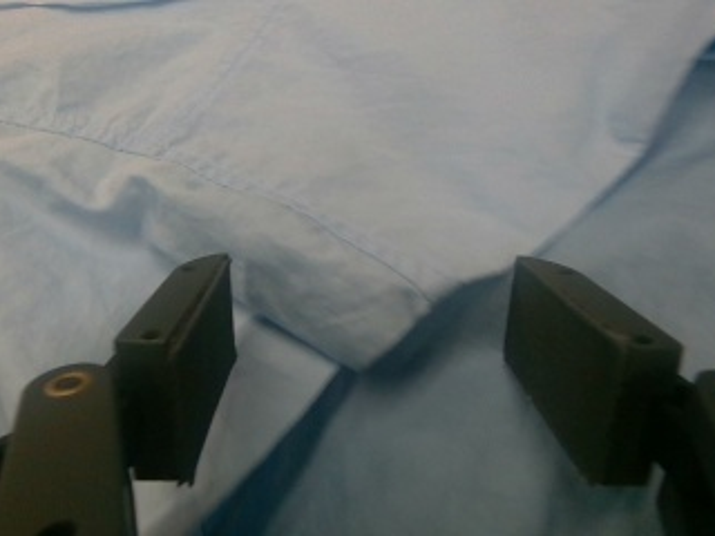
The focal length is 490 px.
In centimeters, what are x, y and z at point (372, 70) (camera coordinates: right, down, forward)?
(0.4, -5.9, 14.5)

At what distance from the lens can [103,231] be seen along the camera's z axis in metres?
0.135

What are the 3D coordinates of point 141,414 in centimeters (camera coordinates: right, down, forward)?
(-3.2, 2.2, 7.0)

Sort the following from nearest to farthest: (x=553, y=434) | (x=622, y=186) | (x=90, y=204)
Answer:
(x=553, y=434), (x=622, y=186), (x=90, y=204)

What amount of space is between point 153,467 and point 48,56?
17.3 cm

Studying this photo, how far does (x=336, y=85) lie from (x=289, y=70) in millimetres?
19

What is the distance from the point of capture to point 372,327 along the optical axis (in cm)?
9.6

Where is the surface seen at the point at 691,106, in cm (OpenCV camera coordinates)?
(7.8, -3.8, 11.7)

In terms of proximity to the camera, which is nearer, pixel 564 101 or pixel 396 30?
pixel 564 101

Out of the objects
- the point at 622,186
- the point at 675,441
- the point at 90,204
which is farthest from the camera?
the point at 90,204

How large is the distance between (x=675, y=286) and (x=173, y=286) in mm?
95

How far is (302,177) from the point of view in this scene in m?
0.120

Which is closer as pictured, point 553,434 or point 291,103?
point 553,434

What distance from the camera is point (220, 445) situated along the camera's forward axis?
0.095 metres

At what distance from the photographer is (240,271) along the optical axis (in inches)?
4.43

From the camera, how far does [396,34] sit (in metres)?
0.151

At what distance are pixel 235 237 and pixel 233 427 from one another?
0.042 m

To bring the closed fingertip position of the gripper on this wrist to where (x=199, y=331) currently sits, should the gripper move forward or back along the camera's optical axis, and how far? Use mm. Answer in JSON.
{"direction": "back", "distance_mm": 34}

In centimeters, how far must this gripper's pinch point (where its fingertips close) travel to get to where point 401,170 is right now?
3.4

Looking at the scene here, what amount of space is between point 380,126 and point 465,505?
9.3 cm

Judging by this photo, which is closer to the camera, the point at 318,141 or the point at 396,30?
the point at 318,141

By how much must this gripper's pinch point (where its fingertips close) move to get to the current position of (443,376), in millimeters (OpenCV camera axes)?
(14, 14, -17)

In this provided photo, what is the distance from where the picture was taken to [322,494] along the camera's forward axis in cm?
9.2

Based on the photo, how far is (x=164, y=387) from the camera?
0.069m

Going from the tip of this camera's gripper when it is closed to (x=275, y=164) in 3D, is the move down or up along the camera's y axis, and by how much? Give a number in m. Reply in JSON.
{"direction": "up", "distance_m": 0.035}

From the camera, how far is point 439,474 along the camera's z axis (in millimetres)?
89

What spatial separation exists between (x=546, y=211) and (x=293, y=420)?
0.070 meters
